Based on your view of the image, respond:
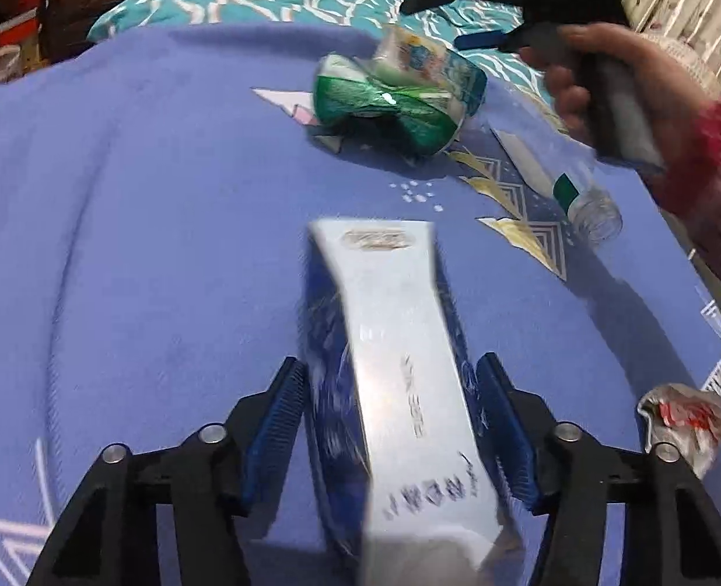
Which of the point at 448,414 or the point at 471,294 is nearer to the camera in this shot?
the point at 448,414

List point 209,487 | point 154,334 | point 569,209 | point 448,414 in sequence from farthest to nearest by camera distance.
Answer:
point 569,209, point 154,334, point 448,414, point 209,487

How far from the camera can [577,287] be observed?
0.224 m

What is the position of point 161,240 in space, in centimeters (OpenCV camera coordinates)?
(-9.6, -2.4, 15.3)

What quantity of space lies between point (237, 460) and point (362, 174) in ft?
0.634

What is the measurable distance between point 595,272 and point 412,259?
0.212 m

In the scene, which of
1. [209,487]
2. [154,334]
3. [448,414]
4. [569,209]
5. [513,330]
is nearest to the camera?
[209,487]

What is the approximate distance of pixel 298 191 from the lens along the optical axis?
199 mm

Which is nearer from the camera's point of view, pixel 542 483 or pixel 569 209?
pixel 542 483

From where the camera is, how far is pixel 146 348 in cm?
12.4

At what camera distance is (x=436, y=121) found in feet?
0.693

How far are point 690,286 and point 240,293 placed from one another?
0.492 m

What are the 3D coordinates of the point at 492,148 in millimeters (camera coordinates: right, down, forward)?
(128, -142, 315)

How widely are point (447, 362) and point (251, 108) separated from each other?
23.6 centimetres

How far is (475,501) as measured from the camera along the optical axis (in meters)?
0.077

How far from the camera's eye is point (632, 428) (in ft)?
0.544

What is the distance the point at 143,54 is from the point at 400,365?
1.156 ft

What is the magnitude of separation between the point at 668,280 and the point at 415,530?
396 millimetres

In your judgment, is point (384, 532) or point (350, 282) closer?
point (384, 532)

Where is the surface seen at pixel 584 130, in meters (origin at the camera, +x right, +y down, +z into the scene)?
(0.133, -0.098, 0.168)

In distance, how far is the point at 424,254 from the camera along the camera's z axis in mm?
119

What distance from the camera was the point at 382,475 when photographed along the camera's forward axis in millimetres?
79

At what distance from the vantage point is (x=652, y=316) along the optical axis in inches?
9.39
